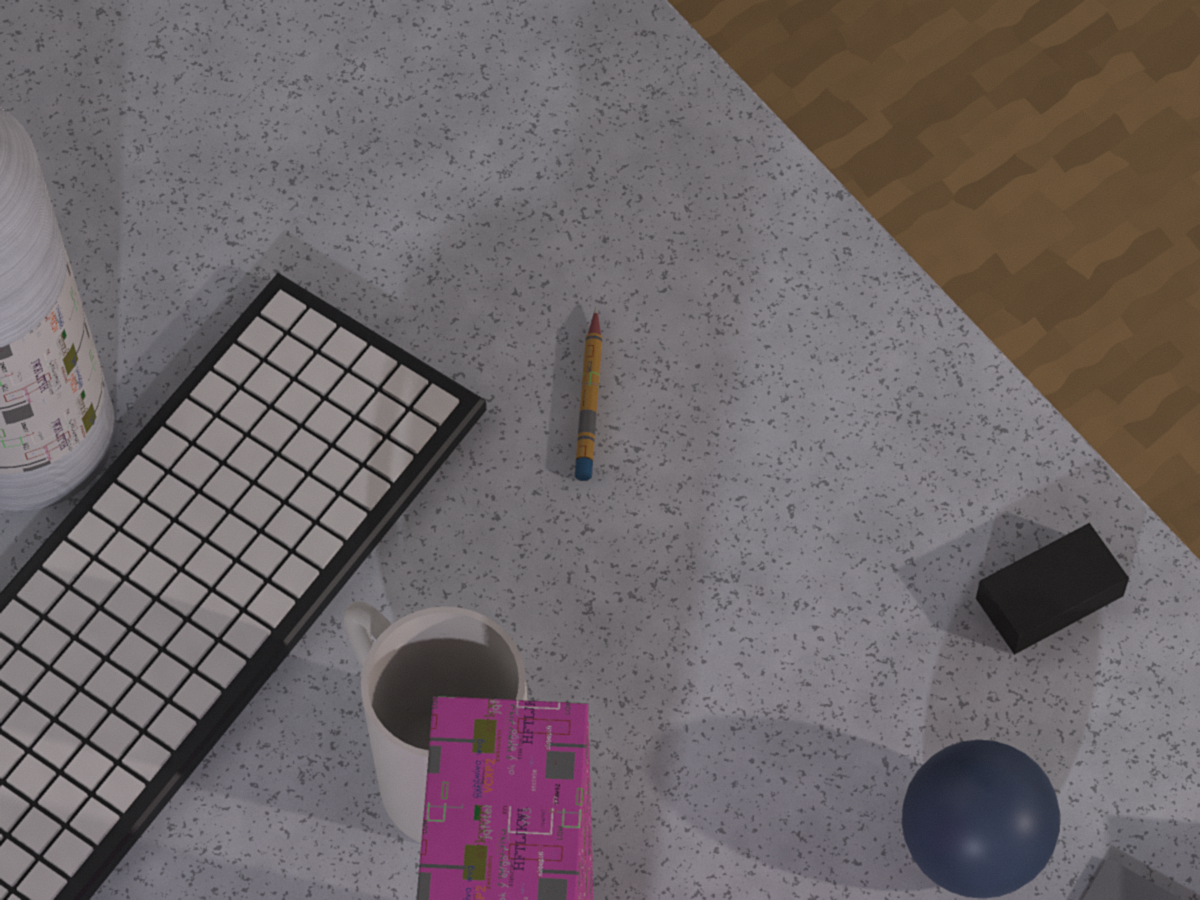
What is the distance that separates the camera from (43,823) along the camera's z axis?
4.721 feet

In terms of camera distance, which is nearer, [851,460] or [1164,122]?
[851,460]

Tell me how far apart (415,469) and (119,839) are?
0.761ft

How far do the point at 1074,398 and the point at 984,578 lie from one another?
913mm

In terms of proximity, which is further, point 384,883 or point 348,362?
point 348,362

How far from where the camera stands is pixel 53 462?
150.1cm

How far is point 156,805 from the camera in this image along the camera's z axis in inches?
57.01

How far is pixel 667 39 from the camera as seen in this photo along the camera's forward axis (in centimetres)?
166.2

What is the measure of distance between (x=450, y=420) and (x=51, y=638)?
22.1cm

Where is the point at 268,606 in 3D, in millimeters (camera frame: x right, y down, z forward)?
(-158, 75, 1490)

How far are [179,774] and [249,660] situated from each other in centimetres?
6.5

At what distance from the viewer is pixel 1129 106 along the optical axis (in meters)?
2.504

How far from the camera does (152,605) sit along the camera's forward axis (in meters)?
1.494

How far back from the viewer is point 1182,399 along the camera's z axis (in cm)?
237.8

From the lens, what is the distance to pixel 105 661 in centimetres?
148.0

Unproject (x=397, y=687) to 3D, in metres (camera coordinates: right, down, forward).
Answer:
(-0.093, 0.109, 1.428)

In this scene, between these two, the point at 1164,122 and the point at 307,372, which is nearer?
the point at 307,372
